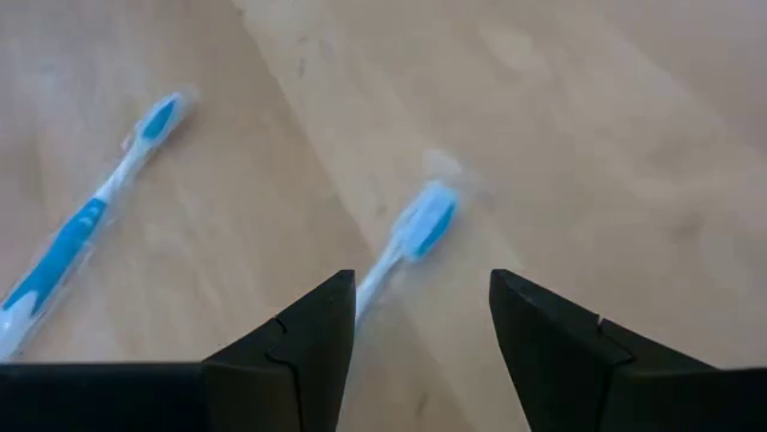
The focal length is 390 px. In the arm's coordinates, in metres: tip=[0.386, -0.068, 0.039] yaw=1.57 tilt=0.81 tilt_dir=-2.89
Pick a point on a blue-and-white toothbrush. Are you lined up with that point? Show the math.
Blue-and-white toothbrush: at (422, 226)
Spot straight below the gripper: (440, 310)
Gap right in the image ≈ -0.003 m
Gap up in the image ≈ 0.028 m
Image right, in the arm's axes = (cos(yaw), sin(yaw)) = (cos(1.57), sin(1.57)) = (0.001, 1.000)
Image up, in the arm's axes = (-sin(yaw), cos(yaw)) = (-1.000, 0.001)
Move = gap right × image right + gap up × image up = -0.003 × (0.001, 1.000) + 0.028 × (-1.000, 0.001) = (-0.028, -0.003) m
Target = tip + move = (0.386, -0.068) + (-0.028, -0.003) = (0.358, -0.071) m
Distance to move = √((-0.028)² + (-0.003)²) = 0.028 m
Lined up (within 0.02 m)? 0.028 ≥ 0.02, so no
